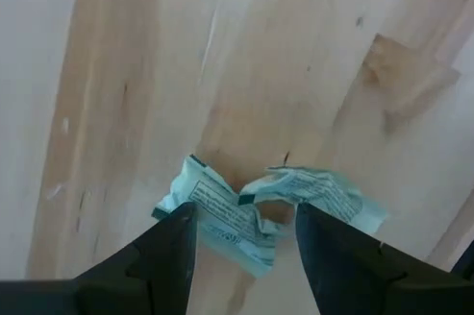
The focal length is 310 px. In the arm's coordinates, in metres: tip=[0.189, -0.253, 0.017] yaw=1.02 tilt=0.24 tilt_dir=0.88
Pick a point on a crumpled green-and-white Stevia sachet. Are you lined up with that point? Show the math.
Crumpled green-and-white Stevia sachet: pixel (218, 206)
Where the gripper would land: (247, 216)
Gap right in the image ≈ -0.010 m
Gap up in the image ≈ 0.005 m
Image right, in the arm's axes = (cos(yaw), sin(yaw)) = (cos(1.02), sin(1.02)) = (0.523, 0.852)
Image up, in the arm's axes = (-sin(yaw), cos(yaw)) = (-0.852, 0.523)
Move = gap right × image right + gap up × image up = -0.010 × (0.523, 0.852) + 0.005 × (-0.852, 0.523) = (-0.009, -0.006) m
Goal = tip + move = (0.189, -0.253) + (-0.009, -0.006) = (0.180, -0.259) m
Length of the move = √((-0.009)² + (-0.006)²) = 0.011 m
Lined up (within 0.02 m)? 0.011 < 0.02, so yes
